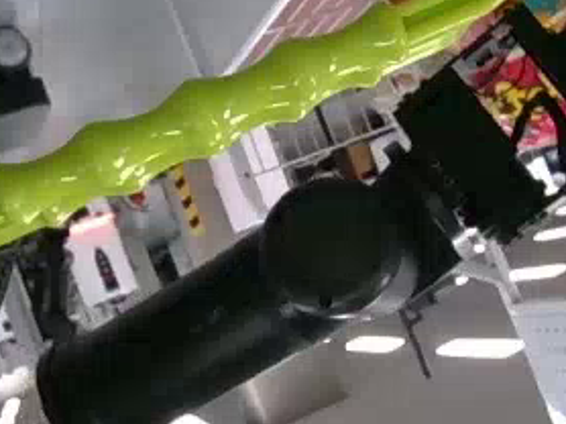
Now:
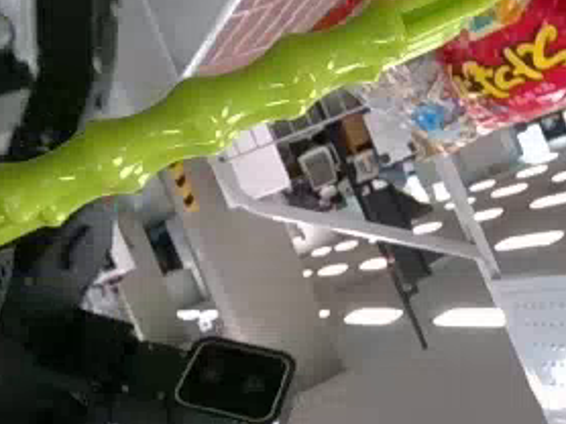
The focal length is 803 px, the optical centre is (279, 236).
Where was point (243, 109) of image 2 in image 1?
moved
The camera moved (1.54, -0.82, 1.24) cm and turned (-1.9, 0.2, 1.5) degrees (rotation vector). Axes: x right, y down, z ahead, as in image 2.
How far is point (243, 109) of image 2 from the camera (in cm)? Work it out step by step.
Match in image 1: it moved, so can't triangulate
Depth ~ 15.2 cm
